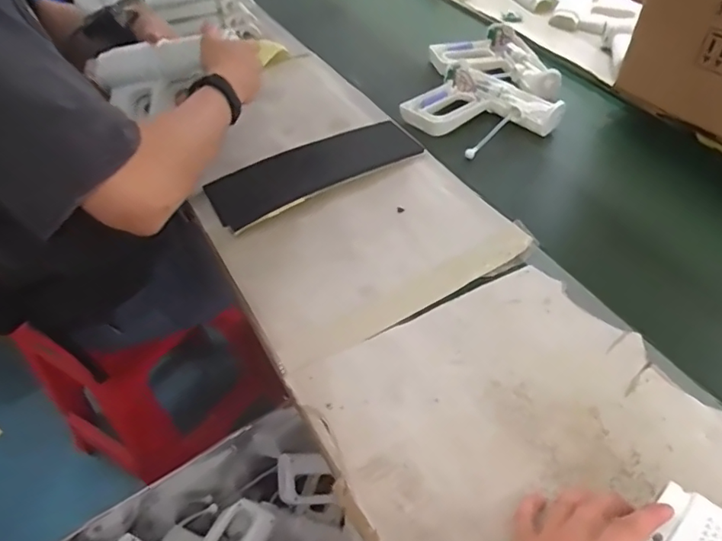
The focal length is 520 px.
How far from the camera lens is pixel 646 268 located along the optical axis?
0.757 metres

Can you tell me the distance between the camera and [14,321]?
82.4cm

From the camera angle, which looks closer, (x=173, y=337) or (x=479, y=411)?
(x=479, y=411)

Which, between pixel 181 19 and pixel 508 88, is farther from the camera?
pixel 181 19

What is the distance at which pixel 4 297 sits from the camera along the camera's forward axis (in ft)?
2.531

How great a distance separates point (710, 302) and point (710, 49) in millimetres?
358

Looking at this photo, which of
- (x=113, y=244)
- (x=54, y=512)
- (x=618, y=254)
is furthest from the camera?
(x=54, y=512)

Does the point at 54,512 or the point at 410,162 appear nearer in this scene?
the point at 410,162

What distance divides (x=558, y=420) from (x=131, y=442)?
92.8 cm

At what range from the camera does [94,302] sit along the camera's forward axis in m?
0.792

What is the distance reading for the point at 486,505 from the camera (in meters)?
0.437

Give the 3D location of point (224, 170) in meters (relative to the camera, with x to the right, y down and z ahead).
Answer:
(-0.195, -0.145, 0.765)

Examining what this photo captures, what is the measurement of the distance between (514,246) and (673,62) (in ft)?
1.364

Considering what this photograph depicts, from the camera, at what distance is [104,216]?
1.688ft

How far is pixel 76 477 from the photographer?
4.474ft

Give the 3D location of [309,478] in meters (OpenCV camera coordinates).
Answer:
(-0.097, 0.397, 0.997)

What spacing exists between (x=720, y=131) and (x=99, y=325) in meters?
0.973

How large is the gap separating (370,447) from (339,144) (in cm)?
47.6

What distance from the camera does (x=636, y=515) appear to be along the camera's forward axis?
35.6cm

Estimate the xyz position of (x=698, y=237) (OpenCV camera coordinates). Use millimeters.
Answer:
(513, -50, 744)

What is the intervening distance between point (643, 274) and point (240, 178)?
0.624 metres

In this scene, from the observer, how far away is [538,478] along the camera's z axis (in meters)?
0.447

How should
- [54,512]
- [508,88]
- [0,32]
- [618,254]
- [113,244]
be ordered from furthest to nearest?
[54,512]
[508,88]
[618,254]
[113,244]
[0,32]
